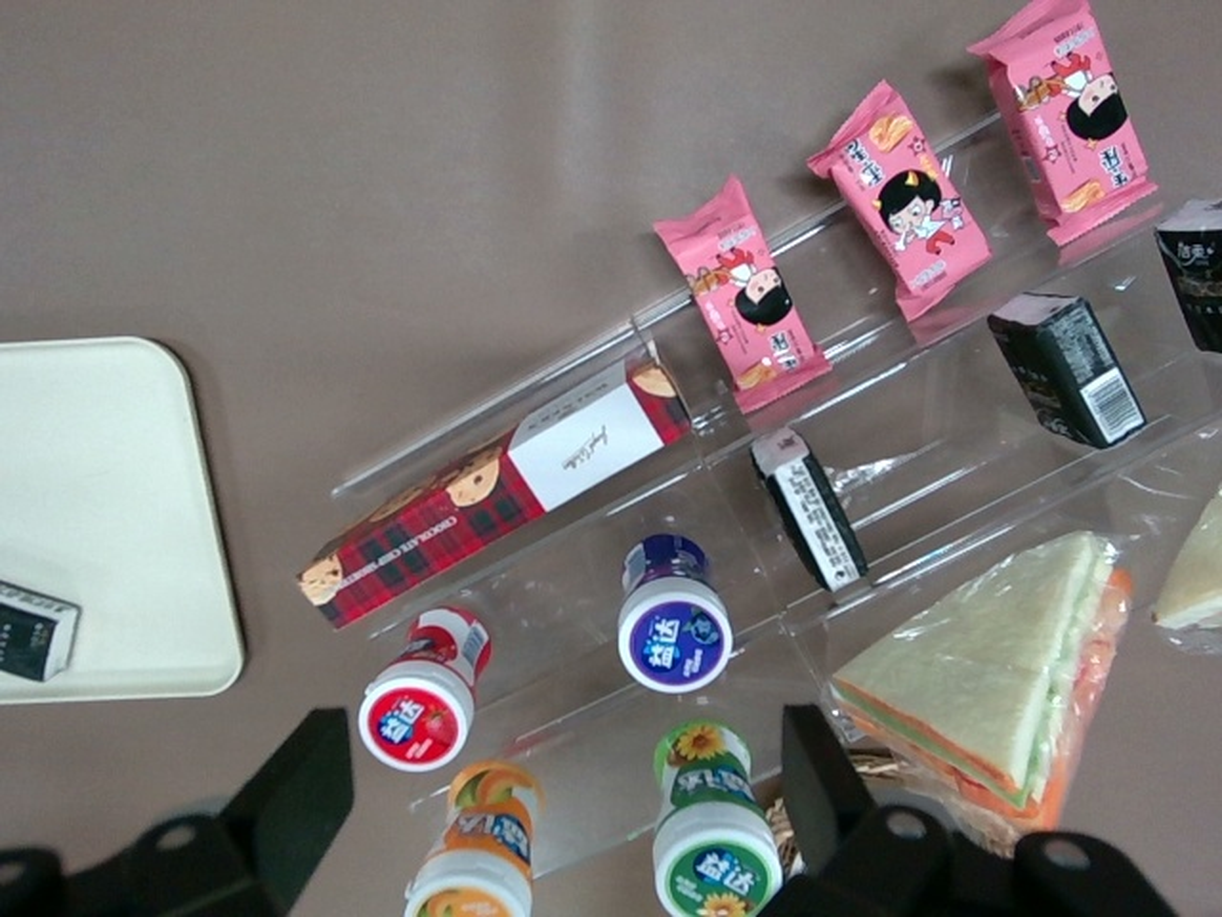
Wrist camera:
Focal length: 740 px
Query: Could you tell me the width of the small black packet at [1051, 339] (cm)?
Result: Roughly 4.6 centimetres.
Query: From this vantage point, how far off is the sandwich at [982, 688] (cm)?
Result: 30.3 centimetres or so.
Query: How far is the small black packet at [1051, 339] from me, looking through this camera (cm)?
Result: Somewhere near 33.7 centimetres.
